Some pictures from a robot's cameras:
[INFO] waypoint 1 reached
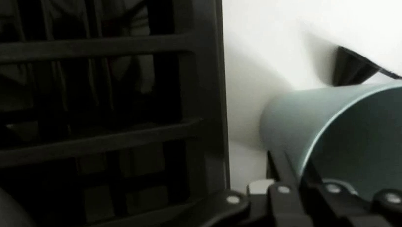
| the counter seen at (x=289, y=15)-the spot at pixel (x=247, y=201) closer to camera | The spot at pixel (x=247, y=201). |
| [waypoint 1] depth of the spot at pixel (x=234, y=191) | 12.1 cm. |
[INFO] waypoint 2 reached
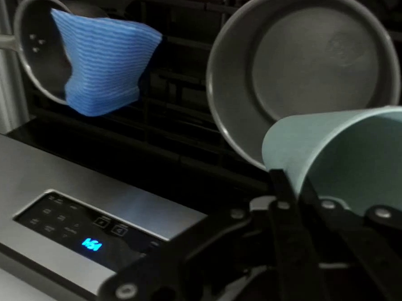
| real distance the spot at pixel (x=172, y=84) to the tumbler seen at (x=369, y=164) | 39.9 cm. |
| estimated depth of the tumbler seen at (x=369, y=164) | 20.2 cm. |
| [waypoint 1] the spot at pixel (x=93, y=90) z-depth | 22.6 cm. |
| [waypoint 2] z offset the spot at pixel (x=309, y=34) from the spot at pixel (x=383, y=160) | 18.6 cm. |
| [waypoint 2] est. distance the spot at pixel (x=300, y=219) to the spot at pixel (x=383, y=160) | 11.0 cm. |
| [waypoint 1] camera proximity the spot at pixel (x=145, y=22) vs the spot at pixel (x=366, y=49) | The spot at pixel (x=145, y=22). |
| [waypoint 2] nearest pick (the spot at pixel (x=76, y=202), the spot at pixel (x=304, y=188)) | The spot at pixel (x=304, y=188). |
